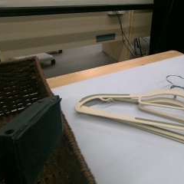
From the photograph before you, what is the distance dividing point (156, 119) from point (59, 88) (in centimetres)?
26.8

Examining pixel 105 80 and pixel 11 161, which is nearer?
pixel 11 161

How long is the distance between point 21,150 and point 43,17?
1456mm

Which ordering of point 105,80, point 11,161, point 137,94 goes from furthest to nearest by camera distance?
point 105,80, point 137,94, point 11,161

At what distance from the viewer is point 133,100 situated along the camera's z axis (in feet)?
1.316

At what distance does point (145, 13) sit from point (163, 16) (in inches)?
12.87

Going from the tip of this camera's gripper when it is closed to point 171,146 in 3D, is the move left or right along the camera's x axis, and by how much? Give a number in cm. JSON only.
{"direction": "right", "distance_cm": 11.9}

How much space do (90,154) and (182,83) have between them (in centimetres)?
34.6

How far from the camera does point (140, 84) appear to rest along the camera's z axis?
0.471 metres

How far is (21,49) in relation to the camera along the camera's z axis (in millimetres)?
1414

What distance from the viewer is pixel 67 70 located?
6.195ft

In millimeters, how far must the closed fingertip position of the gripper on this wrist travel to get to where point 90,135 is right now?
234

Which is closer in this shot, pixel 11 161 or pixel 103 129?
pixel 11 161

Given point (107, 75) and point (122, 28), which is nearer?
point (107, 75)

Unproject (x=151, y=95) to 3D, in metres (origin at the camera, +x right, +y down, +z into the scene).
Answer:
(0.152, 0.009, 0.409)

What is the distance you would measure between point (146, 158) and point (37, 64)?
0.257 m

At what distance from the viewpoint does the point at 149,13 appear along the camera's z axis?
1.669m

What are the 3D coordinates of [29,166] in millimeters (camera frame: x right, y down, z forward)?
(-24, 29, 70)

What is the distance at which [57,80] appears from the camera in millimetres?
548

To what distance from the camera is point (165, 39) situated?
144.7cm

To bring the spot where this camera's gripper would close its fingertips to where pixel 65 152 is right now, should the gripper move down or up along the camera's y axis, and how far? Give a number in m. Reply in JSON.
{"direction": "down", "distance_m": 0.064}

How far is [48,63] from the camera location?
6.720ft

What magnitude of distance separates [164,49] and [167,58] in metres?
0.955

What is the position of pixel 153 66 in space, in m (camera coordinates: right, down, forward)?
(0.220, -0.092, 0.567)

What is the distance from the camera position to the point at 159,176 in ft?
0.813

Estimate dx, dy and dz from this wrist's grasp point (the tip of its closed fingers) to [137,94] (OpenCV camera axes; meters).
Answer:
(0.086, -0.001, 0.298)

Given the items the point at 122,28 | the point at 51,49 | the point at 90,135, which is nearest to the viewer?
the point at 90,135
